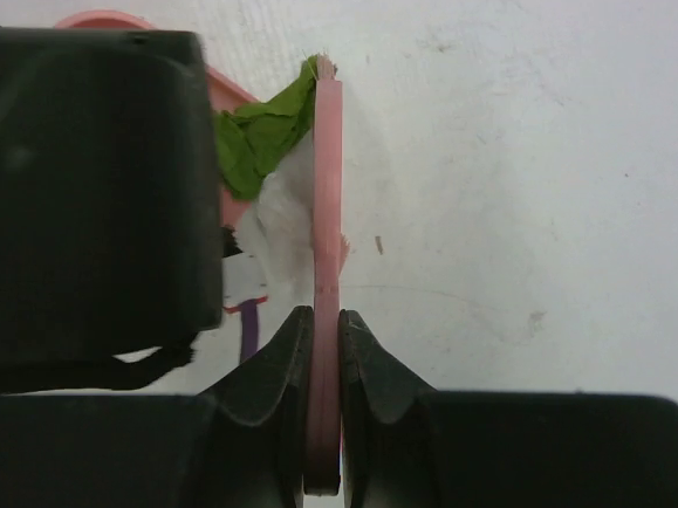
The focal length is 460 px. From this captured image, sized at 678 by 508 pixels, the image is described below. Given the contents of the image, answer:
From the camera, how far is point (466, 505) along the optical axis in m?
0.029

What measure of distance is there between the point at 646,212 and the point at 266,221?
0.266m

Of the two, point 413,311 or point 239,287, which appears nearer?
point 239,287

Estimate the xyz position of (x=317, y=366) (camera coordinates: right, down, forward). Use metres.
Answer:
(-0.005, 0.028, 0.115)

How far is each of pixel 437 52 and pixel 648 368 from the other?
0.284 m

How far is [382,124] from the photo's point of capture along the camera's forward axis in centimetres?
28.2

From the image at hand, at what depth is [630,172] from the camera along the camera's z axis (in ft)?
1.041

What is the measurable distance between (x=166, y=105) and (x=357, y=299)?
9.74 inches

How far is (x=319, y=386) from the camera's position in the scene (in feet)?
0.368

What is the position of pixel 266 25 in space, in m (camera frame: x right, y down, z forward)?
(-0.041, -0.129, 0.260)

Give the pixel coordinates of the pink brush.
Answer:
(327,194)

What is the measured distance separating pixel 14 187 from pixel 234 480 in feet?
0.126

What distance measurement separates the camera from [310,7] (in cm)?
26.2

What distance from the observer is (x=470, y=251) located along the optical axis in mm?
307

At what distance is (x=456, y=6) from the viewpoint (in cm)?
27.7

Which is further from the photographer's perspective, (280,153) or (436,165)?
(436,165)

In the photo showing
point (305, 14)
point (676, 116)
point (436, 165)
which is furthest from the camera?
point (676, 116)

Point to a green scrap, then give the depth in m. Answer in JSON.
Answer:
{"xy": [260, 136], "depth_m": 0.261}

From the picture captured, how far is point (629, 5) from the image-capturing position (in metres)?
0.296
